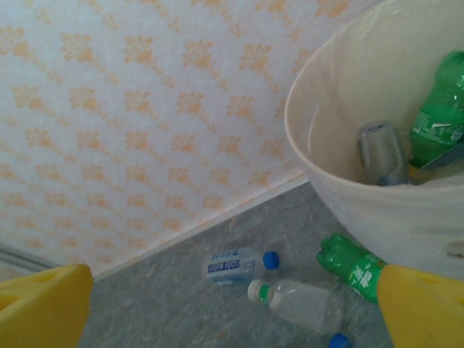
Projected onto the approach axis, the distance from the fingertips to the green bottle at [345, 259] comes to 257 millimeters.
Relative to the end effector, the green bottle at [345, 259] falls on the right.
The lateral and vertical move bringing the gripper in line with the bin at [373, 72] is 182 millimeters to the right and 28 millimeters up.
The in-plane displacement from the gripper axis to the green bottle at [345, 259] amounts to 167 millimeters to the right and 233 millimeters down.
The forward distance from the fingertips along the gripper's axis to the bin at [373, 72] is 324 millimeters.
